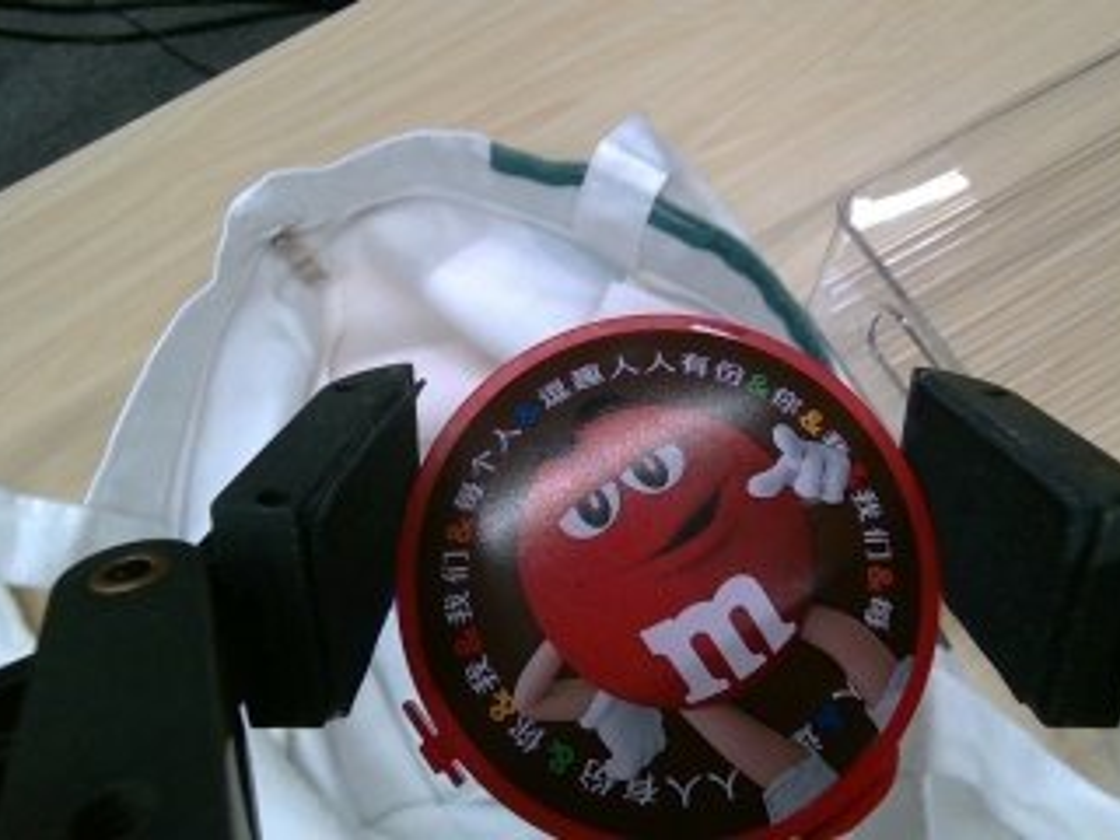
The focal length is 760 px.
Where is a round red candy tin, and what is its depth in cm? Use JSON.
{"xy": [670, 565], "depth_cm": 7.6}
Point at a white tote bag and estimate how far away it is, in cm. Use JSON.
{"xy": [425, 253], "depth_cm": 27.4}
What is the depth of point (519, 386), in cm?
8.3
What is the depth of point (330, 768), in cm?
26.3
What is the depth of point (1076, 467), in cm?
7.5
